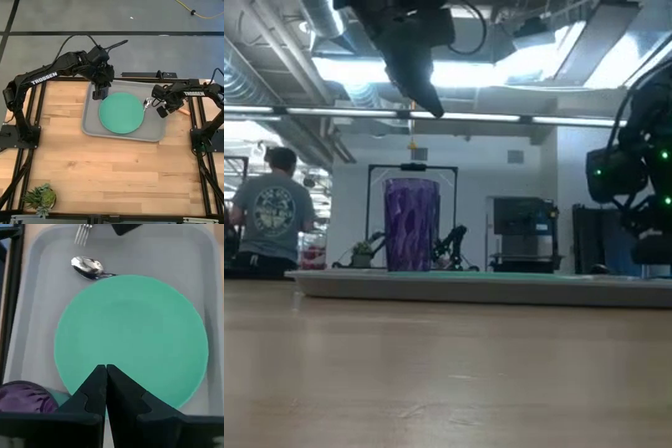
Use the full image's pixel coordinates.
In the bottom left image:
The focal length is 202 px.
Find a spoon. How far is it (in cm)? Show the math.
Position in the image: (86, 266)
Opposite edges: (71, 260), (110, 276)
Span in the image = sqrt((110 - 71)^2 + (276 - 260)^2) = 42 px
Actual span ≈ 8.2 cm
Depth = focal length * actual span / span in the image = 202 * 8.2 / 42 = 39.4 cm
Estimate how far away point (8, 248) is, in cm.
41.5
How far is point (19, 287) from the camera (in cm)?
38.9
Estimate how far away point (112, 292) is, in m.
0.37
